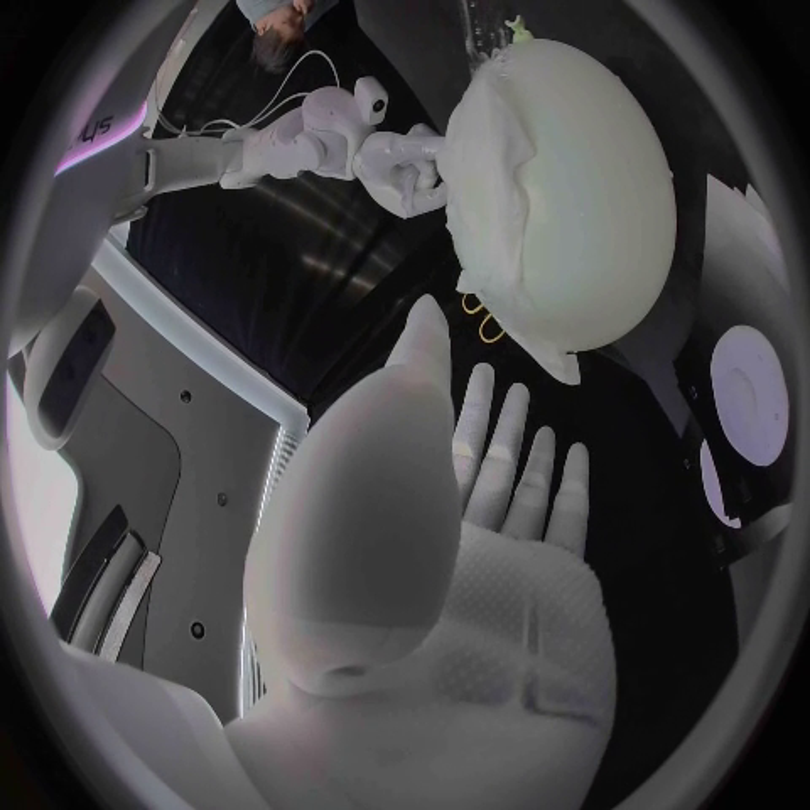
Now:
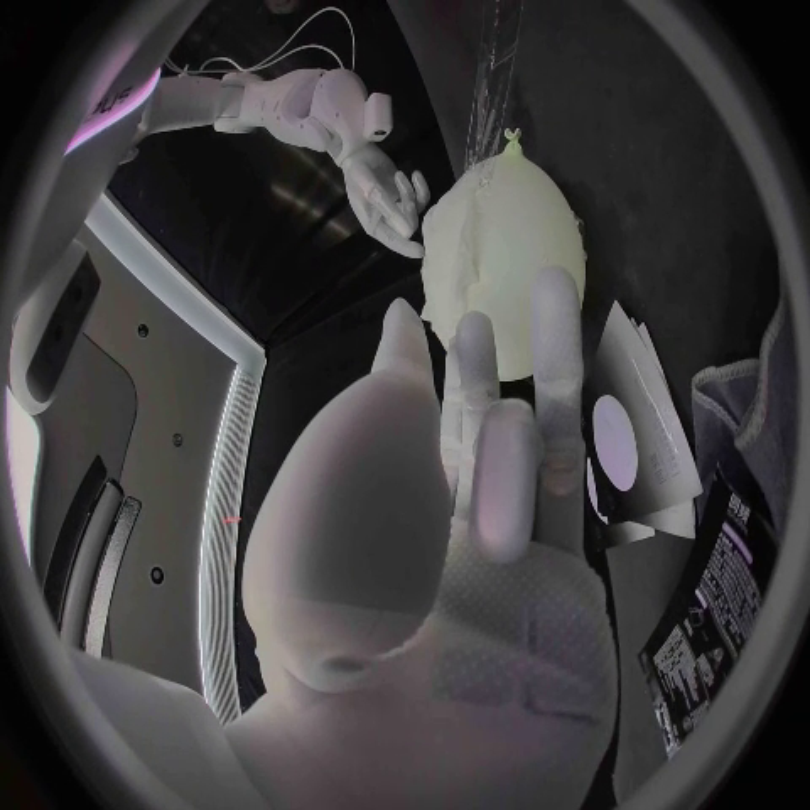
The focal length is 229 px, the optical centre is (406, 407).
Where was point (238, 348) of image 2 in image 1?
[281, 409]
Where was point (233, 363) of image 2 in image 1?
[277, 424]
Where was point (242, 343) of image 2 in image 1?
[284, 404]
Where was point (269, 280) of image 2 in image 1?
[305, 340]
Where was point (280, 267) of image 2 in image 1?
[315, 325]
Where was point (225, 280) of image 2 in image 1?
[263, 345]
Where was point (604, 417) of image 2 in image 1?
[732, 364]
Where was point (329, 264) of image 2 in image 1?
[363, 315]
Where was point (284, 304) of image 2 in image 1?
[322, 362]
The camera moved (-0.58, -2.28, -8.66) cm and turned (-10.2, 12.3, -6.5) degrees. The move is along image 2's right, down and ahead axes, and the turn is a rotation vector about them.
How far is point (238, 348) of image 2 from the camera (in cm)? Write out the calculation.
Match in image 1: (281, 409)
Lens distortion: too large to triangulate
Depth ≈ 144.2 cm
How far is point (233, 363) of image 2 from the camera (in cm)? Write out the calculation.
Match in image 1: (277, 424)
Lens distortion: too large to triangulate
Depth ≈ 143.3 cm
